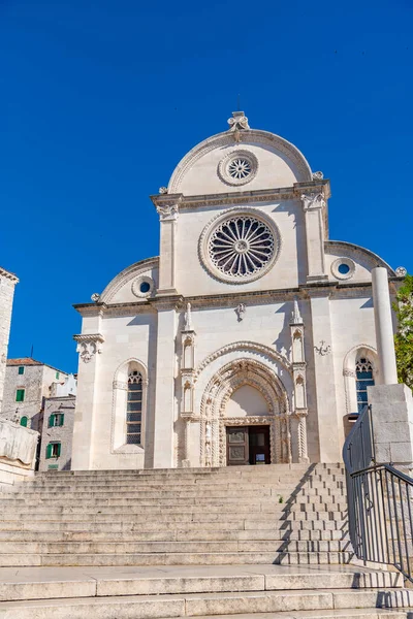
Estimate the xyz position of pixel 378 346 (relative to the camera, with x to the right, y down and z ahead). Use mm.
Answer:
(3750, 799, 13336)

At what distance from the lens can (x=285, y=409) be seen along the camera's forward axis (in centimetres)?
2323

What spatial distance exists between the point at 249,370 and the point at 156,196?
29.4 ft

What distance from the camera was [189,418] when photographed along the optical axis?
2353 cm

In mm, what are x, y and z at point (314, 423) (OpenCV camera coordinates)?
(3982, 4210, 22562)

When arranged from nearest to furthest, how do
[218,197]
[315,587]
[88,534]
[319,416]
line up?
[315,587], [88,534], [319,416], [218,197]

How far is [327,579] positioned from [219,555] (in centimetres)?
227

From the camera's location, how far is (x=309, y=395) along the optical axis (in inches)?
904

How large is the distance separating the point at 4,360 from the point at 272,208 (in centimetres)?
2266

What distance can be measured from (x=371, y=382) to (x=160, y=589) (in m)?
17.7

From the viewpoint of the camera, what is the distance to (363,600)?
22.1ft

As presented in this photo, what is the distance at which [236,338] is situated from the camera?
24.5m

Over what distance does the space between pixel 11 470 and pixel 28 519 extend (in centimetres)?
498

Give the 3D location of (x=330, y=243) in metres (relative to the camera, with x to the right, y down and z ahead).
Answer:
(5.13, -2.70, 25.19)

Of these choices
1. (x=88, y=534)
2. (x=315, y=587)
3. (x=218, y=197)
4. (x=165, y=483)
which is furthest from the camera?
(x=218, y=197)

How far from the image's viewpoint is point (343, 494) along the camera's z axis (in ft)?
48.3

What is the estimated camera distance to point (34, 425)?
46625mm

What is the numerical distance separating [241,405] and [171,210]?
9.12 meters

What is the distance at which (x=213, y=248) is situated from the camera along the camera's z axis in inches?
1048

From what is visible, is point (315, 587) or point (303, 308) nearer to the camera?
point (315, 587)

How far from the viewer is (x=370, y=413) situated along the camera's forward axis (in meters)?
11.2

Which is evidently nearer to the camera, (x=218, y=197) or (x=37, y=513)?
(x=37, y=513)
